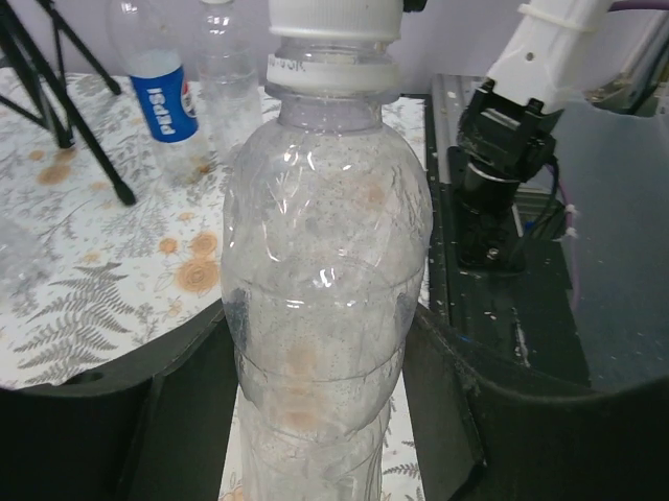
(1) To bring the camera into contact with one of the black tripod leg @ (45, 70) or the cap @ (336, 20), which needs more travel? Format: JSON
Solution: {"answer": "the black tripod leg"}
(2) Cropping away the half of the image without the blue label @ (163, 96), which half would be kept, left or right? Format: JSON
Solution: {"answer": "left"}
(3) Pulled directly away from the camera, would the bottle @ (142, 37) lead the way ahead of the cap @ (336, 20)? Format: JSON
Solution: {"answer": "yes"}
(4) If the image were spun half a turn in its own plane, would the black tripod leg @ (45, 70) lie to the left or right of the blue label @ (163, 96)? Format: JSON
Solution: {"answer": "right"}
(5) If the cap @ (336, 20) is going to bump into the black tripod leg @ (45, 70) by moving sideways, it has to move which way in the picture, right or left? Format: JSON
Solution: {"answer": "left"}
